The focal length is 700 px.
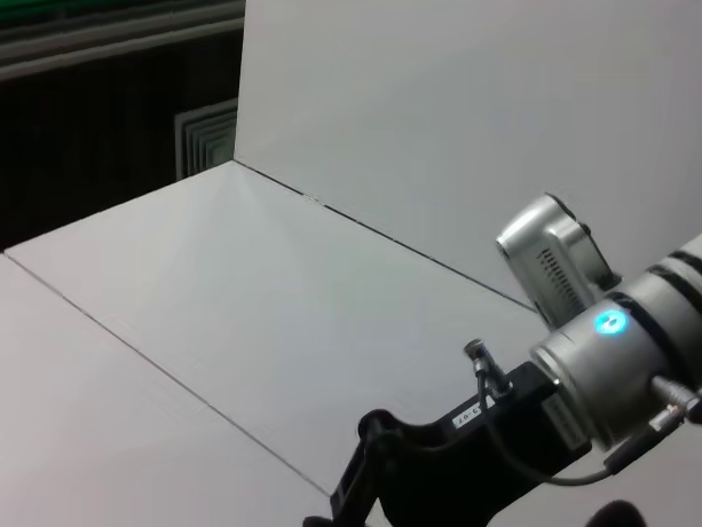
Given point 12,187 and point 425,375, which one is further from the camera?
point 12,187

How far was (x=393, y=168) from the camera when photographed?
908 mm

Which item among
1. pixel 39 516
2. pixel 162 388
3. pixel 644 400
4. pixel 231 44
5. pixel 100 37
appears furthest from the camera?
pixel 231 44

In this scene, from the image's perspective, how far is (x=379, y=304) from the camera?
2.741 feet

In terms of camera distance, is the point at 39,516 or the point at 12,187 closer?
the point at 39,516

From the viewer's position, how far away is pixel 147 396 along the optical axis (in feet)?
2.23

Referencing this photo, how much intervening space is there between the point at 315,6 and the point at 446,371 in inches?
19.37

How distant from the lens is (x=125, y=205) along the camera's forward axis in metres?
0.94

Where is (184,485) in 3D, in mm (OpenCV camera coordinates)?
(-143, 192, 607)

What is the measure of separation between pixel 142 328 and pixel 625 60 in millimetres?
572

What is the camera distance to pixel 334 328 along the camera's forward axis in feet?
2.60

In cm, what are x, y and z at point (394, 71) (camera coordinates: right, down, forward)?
(5.4, -23.7, 86.3)

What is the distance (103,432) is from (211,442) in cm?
9.7

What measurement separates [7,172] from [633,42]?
6.148ft

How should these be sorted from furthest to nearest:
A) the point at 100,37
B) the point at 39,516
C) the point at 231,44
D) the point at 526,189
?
the point at 231,44 → the point at 100,37 → the point at 526,189 → the point at 39,516

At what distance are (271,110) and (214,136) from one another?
1.73 meters

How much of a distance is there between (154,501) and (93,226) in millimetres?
424

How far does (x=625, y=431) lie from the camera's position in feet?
1.22

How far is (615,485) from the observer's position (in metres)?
0.67

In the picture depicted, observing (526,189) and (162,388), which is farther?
(526,189)

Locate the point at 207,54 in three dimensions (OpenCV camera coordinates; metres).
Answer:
(-0.505, -0.740, 2.476)

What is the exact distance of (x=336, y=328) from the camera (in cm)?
79.3

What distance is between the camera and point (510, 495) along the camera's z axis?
38.3 cm
